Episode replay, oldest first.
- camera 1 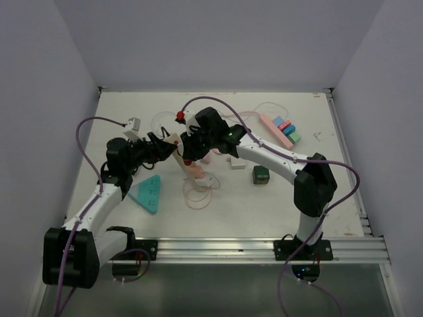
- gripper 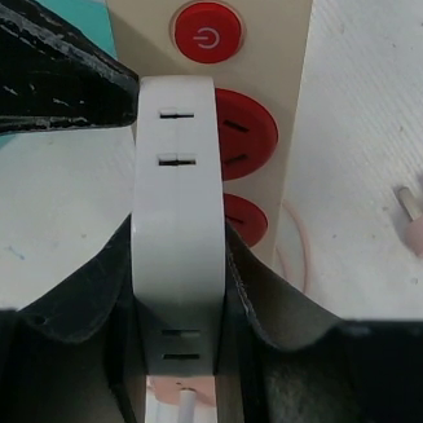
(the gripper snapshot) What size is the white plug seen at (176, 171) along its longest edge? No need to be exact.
approximately 6 cm
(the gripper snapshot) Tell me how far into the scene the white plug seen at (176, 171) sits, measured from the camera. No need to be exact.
approximately 10 cm
